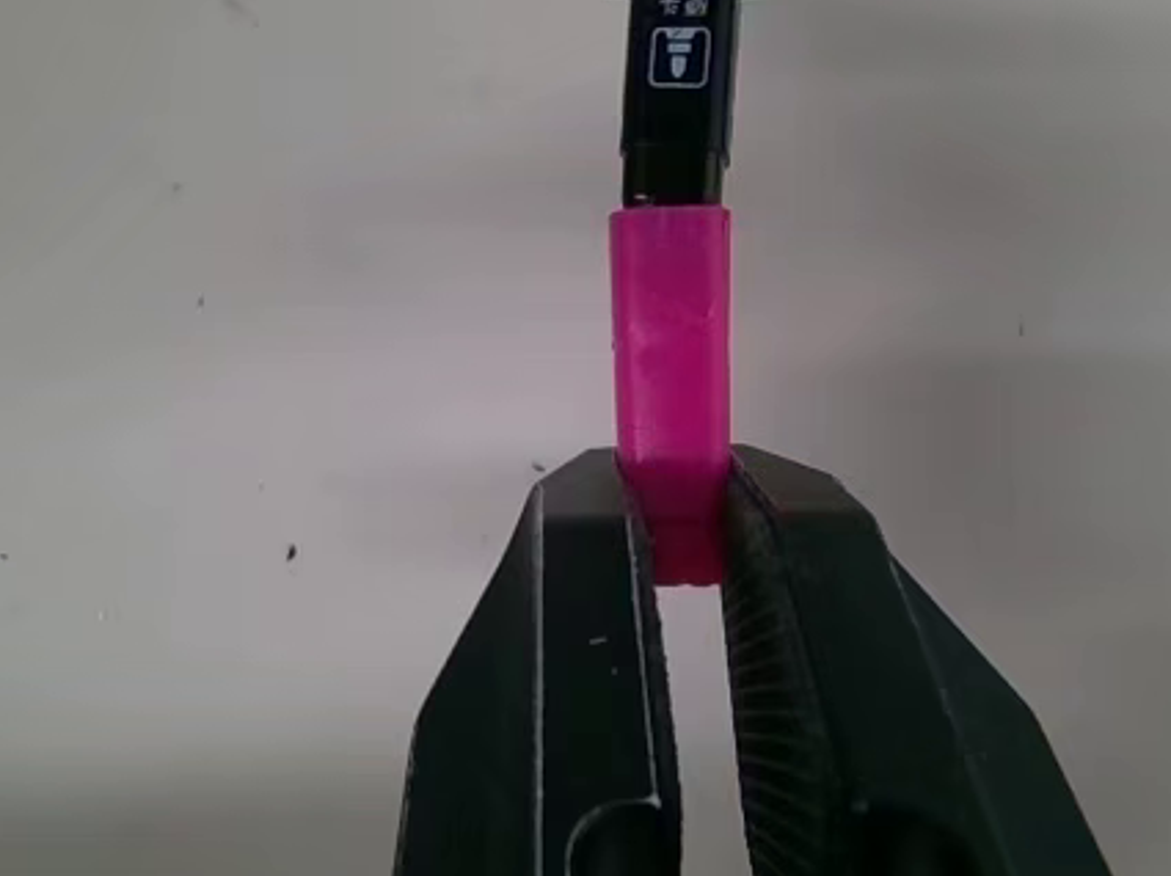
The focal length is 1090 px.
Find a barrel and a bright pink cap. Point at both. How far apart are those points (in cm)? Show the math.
Barrel: pixel (681, 95), depth ≈ 9.6 cm
Bright pink cap: pixel (668, 353), depth ≈ 9.4 cm
Gap in the image plane ≈ 2.3 cm
Depth gap = 9.6 - 9.4 = 0.2 cm
Straight-line distance = √(gap in the image plane² + depth gap²) = √(2.3² + 0.2²) = 2.3 cm
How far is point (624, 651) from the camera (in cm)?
6.7
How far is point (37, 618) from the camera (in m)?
0.17
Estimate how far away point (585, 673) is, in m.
0.07
